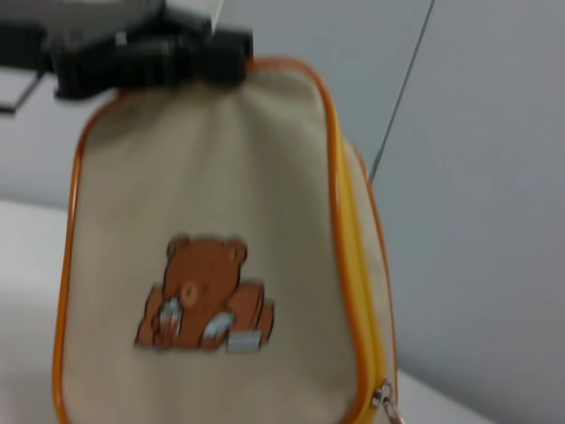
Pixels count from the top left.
For this image, determine the depth of the point at <455, 213>. Report lengths in metres. Round it. 0.57 m
In this picture, how far from the camera is the point at <436, 126> in metres? Round it. 0.59 m
Estimate, in the real 3D scene, the distance from the point at <23, 256> to the point at <436, 126>. Report lengths in metres. Round it. 0.45 m
How far away from the viewer does the point at <460, 103> sit in metres? Round it. 0.57 m
How far is the point at <438, 403> away from the point at <496, 116> in metres? Round it. 0.30 m
Tell me the distance between the camera and the point at <438, 403>. Report lengths in metres. Round it. 0.54 m
what depth is the point at <496, 116> at
Report lengths in metres. Round it. 0.55 m
Not the pixel distance, the real one: how far is the point at <455, 213> from the point at <429, 44> in metres? Round it. 0.20 m
